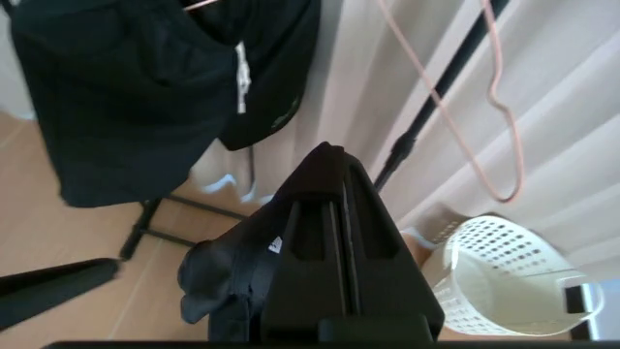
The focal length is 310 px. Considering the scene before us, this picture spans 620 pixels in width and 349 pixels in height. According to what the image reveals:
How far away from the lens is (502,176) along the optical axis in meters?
0.891

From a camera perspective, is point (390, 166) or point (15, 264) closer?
point (390, 166)

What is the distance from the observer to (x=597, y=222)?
36.70 inches

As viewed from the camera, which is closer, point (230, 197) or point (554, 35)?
point (554, 35)

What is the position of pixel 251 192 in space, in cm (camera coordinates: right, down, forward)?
(-24.4, 8.3, 133.9)

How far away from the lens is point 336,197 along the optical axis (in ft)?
0.306

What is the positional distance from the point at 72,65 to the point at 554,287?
4.617 ft

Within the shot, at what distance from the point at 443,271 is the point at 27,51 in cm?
112.9

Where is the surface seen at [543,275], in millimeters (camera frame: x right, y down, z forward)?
(823, 363, 1102)

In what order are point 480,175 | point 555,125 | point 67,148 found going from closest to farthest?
point 67,148 → point 555,125 → point 480,175

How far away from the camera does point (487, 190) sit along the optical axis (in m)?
0.969

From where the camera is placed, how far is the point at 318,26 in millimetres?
584

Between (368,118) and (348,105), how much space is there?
0.074 metres

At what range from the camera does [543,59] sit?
1.887 ft

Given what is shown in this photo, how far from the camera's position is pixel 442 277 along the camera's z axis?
1036 mm

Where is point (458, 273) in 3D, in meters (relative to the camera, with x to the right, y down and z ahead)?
(0.612, 0.415, 1.293)

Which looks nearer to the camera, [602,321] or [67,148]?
[67,148]

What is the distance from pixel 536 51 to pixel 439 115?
265 millimetres

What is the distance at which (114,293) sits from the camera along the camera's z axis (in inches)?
44.65

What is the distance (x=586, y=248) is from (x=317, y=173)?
133.2 cm

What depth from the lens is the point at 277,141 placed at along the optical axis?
3.313 ft

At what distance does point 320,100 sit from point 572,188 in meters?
0.721

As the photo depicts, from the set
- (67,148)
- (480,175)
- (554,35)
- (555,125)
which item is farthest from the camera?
(480,175)
